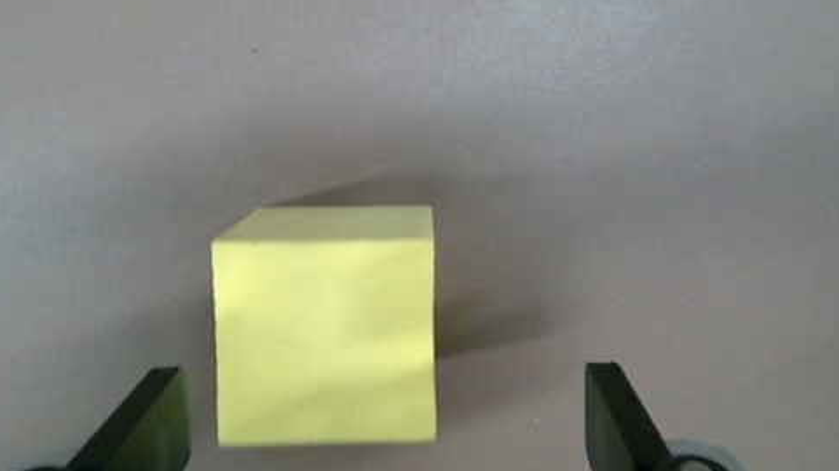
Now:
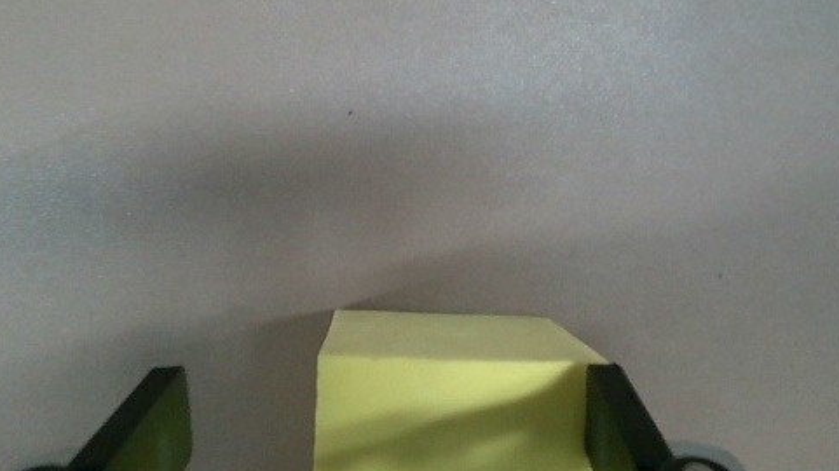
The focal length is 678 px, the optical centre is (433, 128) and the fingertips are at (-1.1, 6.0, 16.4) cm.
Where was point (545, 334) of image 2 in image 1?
[416, 219]
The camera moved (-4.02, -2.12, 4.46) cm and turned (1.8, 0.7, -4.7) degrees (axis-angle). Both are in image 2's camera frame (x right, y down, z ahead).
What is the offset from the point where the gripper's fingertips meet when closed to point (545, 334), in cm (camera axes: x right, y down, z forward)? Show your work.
Match in image 1: (416, 219)
Lens distortion: small
With the camera's turn undone = (416, 219) rotated by (-1.8, -0.7, 4.7) degrees = (399, 239)
Shift in x = 399 − 545 = -146 px
Pixels from centre = 399 − 433 = -34 px
Depth = (focal length × move right − pixels from centre × move ahead) / shift = (678 × (-4.02) − (-34) × 4.46) / (-146) = (-2725.56 − (-151.64)) / (-146) = -2573.92 / (-146) = 17.6 cm
Right of the camera = (x − centre x) × depth / focal length = (545 − 433) × 17.6 / 678 = 2.9 cm
Down from the camera = (y − centre y) × depth / focal length = (334 − 128) × 17.6 / 678 = 5.3 cm
From the fingertips = (right, down, depth) − fingertips = (2.9, 5.3, 17.6) − (-1.1, 6.0, 16.4) = (4.0, -0.7, 1.2) cm
Between the fingers? maybe
